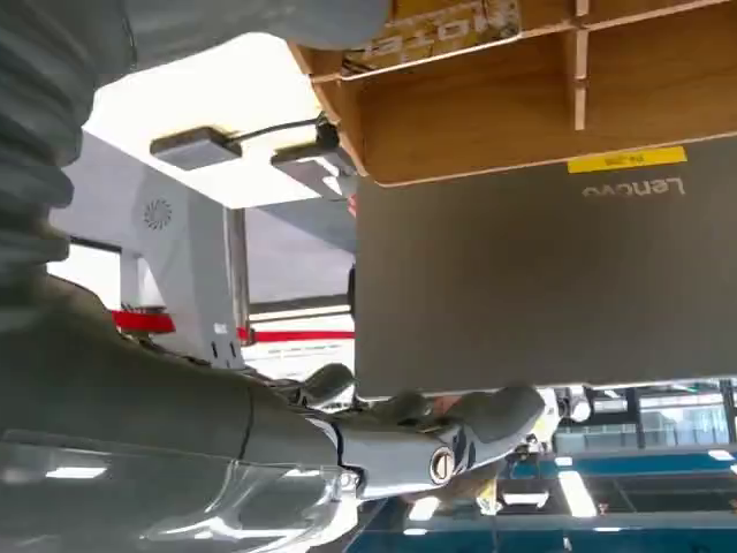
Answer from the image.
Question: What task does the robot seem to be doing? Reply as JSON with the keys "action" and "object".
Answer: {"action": "holding", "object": "laptop"}

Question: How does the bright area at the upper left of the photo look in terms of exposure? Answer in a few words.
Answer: Overexposed, washed out to white

Question: Find the distance between the spot at pixel [629, 232] and the camera. Roughly is fine. Reply in plain English.
Answer: The z-distance from the camera to the spot at pixel [629, 232] is 29 cm.

Question: quick check: the box at pixel [609, 103] or the spot at pixel [437, 30] closer to cam? Reply in plain English.
Answer: Between the spot at pixel [437, 30] and the box at pixel [609, 103], the nearer to the camera turns out to be the spot at pixel [437, 30].

Question: Is the spot at pixel [433, 126] nearer than 18 cm to the camera or not? True or false?
Answer: false

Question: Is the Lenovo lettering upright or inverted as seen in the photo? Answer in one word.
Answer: Inverted

